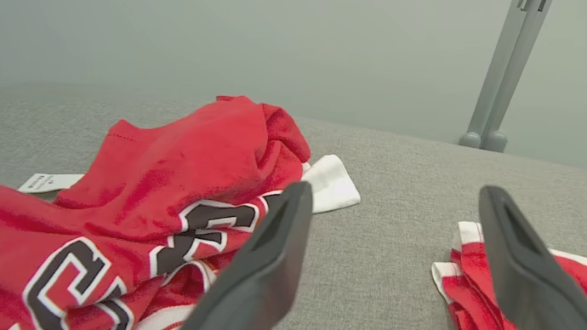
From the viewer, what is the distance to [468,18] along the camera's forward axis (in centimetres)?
60.3

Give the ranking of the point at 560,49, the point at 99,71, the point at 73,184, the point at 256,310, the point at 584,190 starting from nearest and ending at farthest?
the point at 256,310
the point at 73,184
the point at 584,190
the point at 560,49
the point at 99,71

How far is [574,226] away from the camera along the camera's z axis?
296 millimetres

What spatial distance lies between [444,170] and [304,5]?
0.387 metres

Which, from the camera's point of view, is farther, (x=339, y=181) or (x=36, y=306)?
(x=339, y=181)

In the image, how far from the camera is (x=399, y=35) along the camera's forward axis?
2.078 ft

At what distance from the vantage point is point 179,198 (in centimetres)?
22.1

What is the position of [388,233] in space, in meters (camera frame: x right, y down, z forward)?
(0.064, 0.047, 0.275)

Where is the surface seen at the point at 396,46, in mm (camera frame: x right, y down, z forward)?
(160, -188, 643)

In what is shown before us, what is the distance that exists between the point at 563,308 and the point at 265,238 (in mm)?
57

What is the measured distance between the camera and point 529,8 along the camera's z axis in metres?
0.590

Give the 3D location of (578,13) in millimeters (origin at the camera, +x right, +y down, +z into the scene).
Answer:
(445, -244, 581)

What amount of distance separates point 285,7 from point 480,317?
55.3cm

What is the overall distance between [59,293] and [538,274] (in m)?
0.174

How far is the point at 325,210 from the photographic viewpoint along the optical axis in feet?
0.948

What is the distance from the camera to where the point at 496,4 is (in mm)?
585

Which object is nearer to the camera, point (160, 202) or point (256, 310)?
point (256, 310)

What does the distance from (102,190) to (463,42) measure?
21.78 inches

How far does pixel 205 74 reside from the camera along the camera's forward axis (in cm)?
71.8

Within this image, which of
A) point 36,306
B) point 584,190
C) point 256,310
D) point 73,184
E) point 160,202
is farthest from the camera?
point 584,190

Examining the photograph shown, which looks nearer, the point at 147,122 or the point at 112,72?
the point at 147,122

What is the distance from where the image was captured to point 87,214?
0.738 feet

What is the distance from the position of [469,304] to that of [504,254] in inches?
6.11
